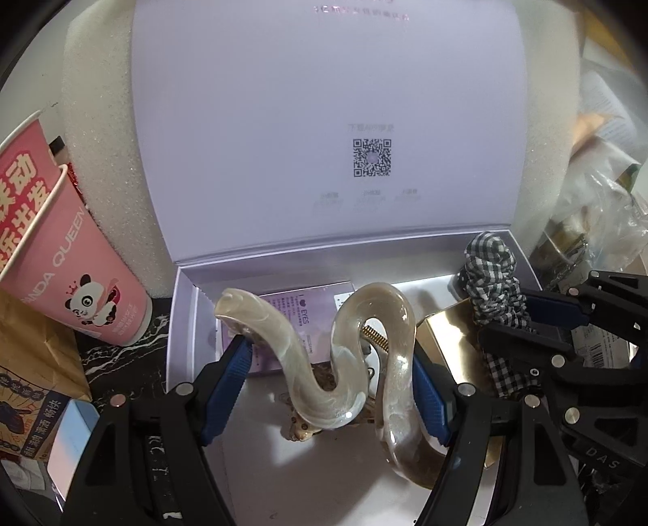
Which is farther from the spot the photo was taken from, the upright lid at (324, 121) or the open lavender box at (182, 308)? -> open lavender box
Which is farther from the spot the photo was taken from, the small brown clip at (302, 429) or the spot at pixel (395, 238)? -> spot at pixel (395, 238)
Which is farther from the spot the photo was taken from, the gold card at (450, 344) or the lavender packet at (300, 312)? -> lavender packet
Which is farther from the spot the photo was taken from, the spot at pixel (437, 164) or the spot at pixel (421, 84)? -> spot at pixel (437, 164)
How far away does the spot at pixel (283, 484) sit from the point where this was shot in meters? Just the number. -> 0.109
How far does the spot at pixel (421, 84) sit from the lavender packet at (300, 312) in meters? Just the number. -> 0.144
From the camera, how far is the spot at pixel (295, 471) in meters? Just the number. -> 0.115
